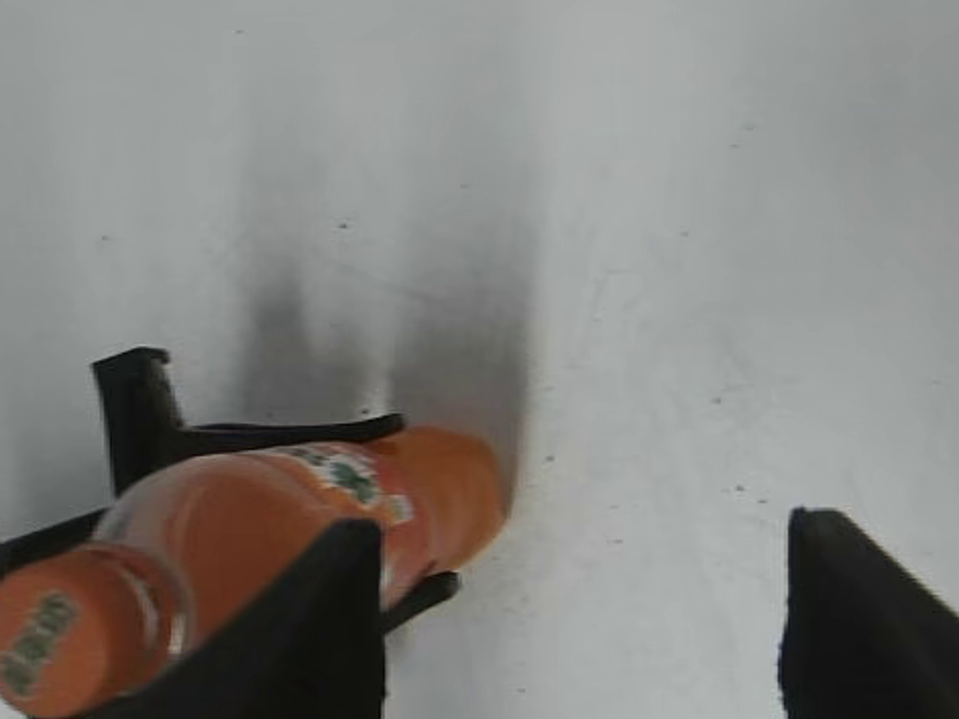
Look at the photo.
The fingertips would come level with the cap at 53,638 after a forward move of 5.5cm.
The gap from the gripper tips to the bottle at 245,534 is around 13.8cm.
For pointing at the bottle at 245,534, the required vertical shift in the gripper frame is down.
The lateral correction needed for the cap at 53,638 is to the left.
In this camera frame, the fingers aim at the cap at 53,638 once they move down.
